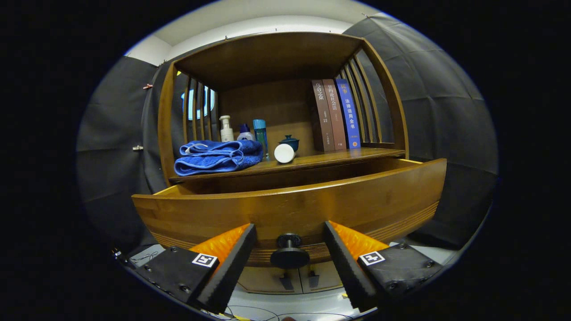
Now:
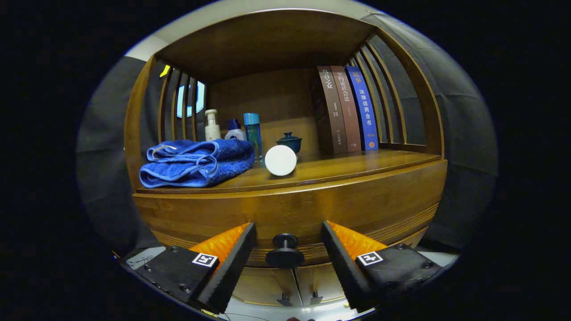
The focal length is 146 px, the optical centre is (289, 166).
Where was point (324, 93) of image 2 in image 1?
[316, 103]
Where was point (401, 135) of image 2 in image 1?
[377, 135]
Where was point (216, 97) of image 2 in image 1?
[226, 104]
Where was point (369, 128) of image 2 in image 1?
[352, 130]
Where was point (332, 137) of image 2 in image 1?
[322, 139]
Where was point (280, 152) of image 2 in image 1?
[284, 148]
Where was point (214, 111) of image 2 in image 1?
[228, 117]
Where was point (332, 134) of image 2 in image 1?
[322, 136]
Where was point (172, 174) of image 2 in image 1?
[207, 164]
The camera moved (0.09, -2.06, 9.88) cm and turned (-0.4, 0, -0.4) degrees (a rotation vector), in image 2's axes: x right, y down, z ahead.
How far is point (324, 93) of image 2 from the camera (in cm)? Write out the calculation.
Same point in image 1: (316, 103)
Lens distortion: too large to triangulate
Estimated depth: about 29.6 cm
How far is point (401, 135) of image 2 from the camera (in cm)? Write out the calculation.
Same point in image 1: (377, 135)
Lens distortion: too large to triangulate
Estimated depth: about 23.7 cm
